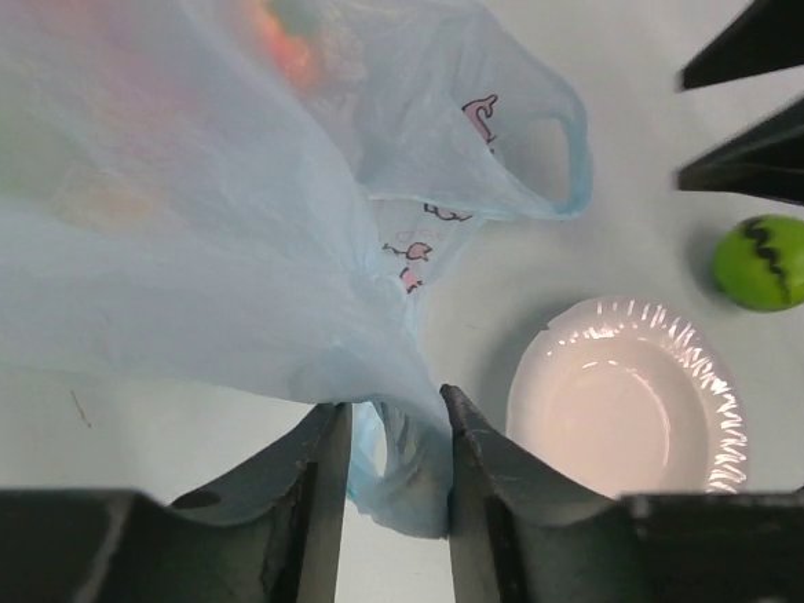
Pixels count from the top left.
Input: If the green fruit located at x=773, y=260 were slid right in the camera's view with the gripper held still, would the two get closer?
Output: no
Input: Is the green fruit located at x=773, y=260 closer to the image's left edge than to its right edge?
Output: no
